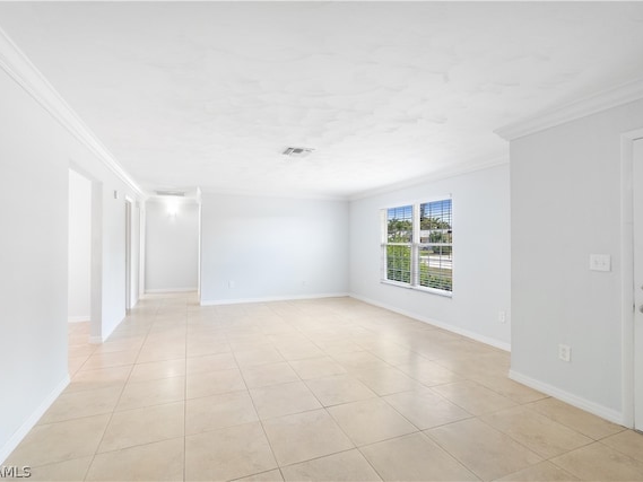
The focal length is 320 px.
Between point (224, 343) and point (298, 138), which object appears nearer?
point (298, 138)

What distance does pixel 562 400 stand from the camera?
270 centimetres

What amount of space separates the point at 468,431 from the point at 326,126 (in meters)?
2.70

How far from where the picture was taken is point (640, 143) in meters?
2.28

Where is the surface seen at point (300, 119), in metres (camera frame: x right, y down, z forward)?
(-0.20, -1.08, 2.80)

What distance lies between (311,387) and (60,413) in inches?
77.0

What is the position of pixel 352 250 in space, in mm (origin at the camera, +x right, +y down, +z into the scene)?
(703, 211, 7468)

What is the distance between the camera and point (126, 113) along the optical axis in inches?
103

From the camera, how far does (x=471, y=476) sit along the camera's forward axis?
180cm

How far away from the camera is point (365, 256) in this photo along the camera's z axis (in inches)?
273

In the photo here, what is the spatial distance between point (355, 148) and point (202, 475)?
3.23 meters

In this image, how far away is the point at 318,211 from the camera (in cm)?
730

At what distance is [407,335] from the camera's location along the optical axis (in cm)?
448

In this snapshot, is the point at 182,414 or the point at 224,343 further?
the point at 224,343

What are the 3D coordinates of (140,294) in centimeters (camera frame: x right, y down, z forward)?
(-430, 126, 737)

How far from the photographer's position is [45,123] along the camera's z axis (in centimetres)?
230

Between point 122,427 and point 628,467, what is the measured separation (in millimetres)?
3217

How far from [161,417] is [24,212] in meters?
1.71

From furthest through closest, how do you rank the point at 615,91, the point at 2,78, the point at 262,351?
the point at 262,351 > the point at 615,91 > the point at 2,78

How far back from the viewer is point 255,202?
6778 mm

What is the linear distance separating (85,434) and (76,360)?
1.67 metres

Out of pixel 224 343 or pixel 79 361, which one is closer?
pixel 79 361

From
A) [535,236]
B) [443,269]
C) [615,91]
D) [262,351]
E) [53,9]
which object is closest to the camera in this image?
[53,9]
